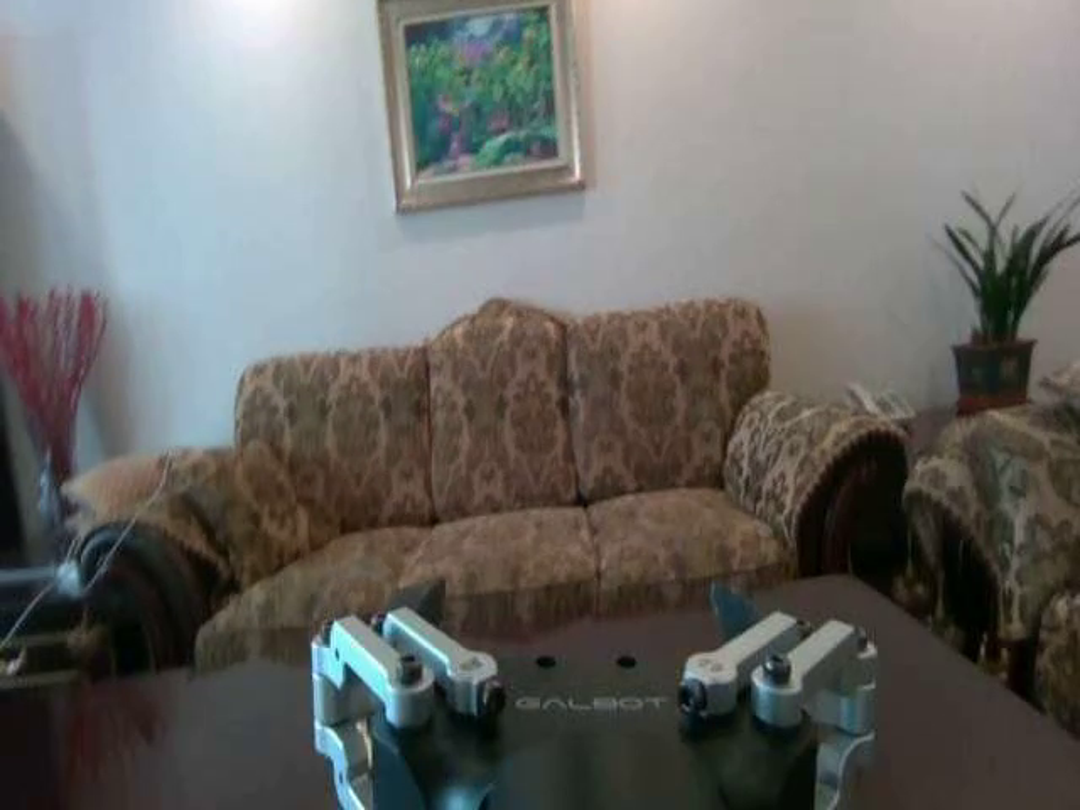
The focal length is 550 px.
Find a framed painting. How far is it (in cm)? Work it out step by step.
Pixel: (478, 71)
Edge pixels: (388, 105), (578, 94)
Apparent span = √((578 - 388)² + (105 - 94)²) = 190 px
Actual span ≈ 79.1 cm
Depth = focal length · actual span / apparent span = 550 · 79.1 / 190 = 229.0 cm
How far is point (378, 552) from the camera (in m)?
1.752
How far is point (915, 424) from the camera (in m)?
2.124
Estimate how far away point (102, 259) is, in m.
2.340
